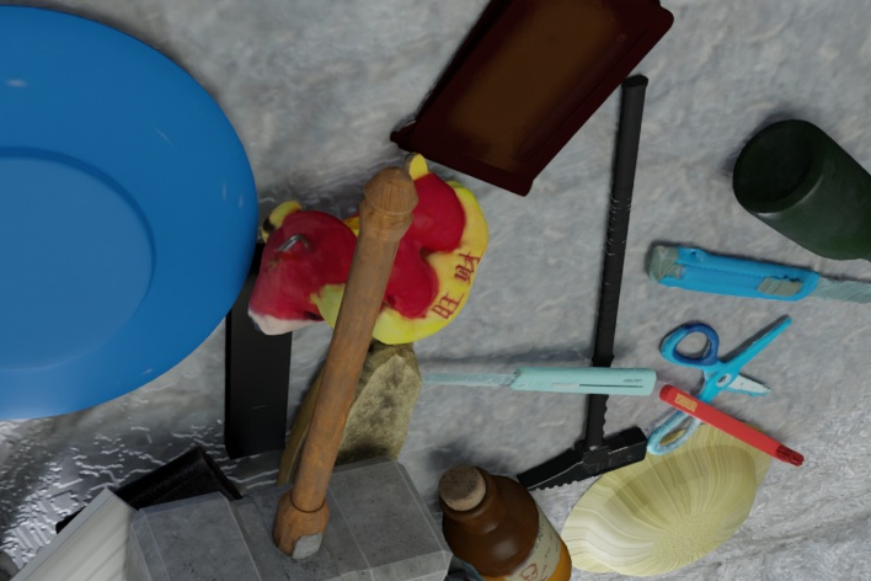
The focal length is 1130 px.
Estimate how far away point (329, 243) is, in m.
0.525
